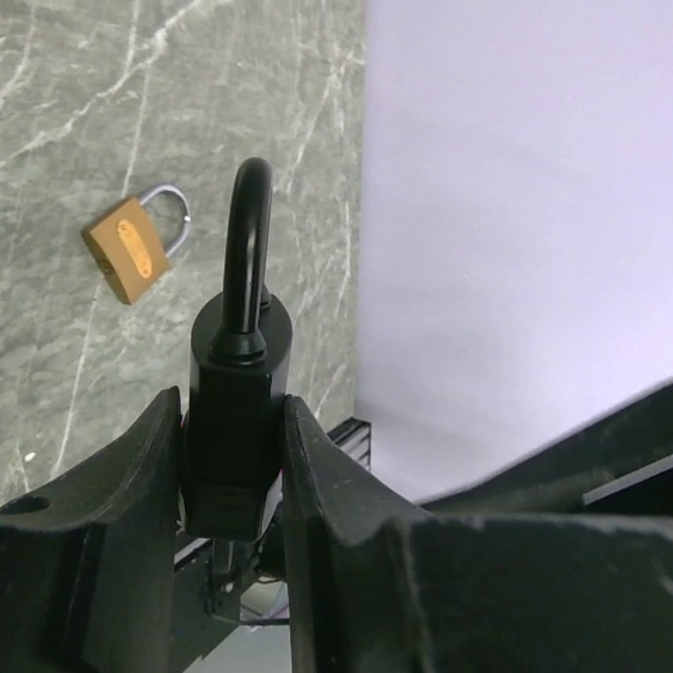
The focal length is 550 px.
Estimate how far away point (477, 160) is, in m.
0.693
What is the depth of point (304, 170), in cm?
62.5
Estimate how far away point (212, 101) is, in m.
0.486
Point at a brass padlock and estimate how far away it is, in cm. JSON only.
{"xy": [124, 241], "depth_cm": 40.6}
